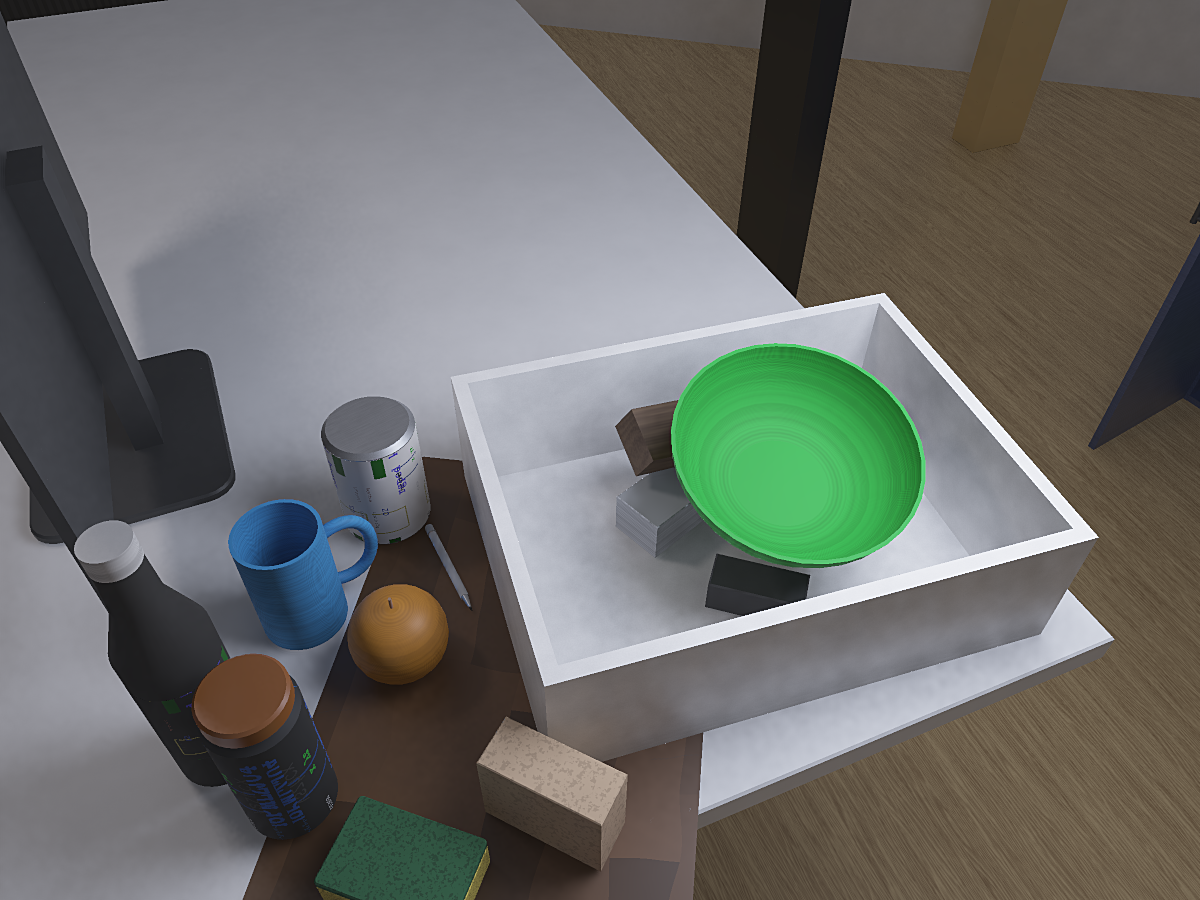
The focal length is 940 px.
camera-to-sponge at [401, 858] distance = 59 cm
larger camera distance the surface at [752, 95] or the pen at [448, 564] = the surface at [752, 95]
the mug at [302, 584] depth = 68 cm
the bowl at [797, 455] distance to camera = 76 cm
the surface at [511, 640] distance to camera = 74 cm
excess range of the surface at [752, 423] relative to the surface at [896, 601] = 13 cm
